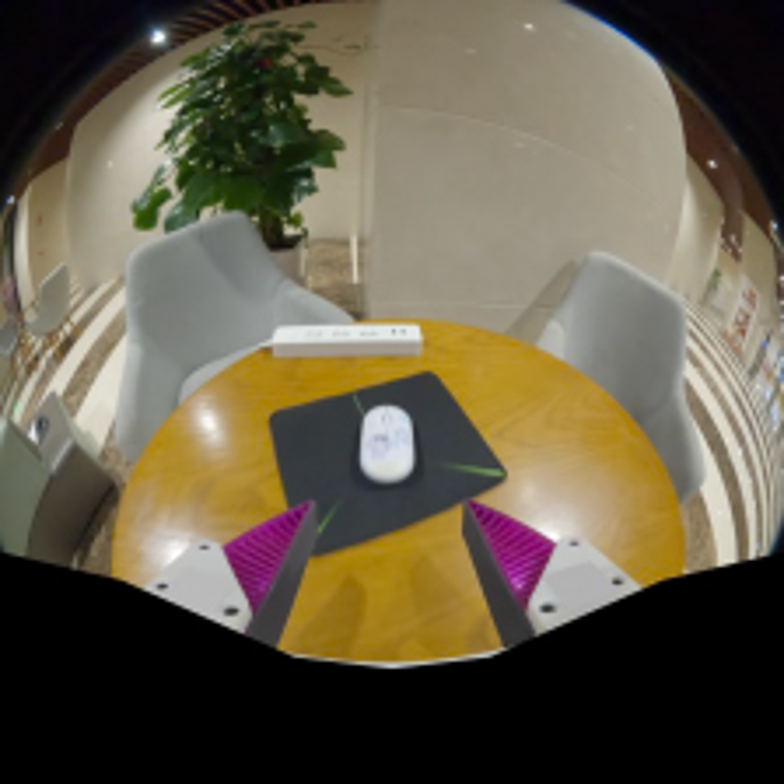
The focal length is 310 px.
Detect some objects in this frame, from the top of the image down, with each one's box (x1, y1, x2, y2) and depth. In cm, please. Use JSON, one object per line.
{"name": "gray chair", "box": [116, 214, 354, 462], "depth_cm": 82.3}
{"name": "white power strip", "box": [270, 326, 424, 357], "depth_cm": 44.9}
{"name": "black mouse pad", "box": [270, 371, 504, 553], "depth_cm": 35.6}
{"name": "white computer mouse", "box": [360, 406, 416, 483], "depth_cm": 34.1}

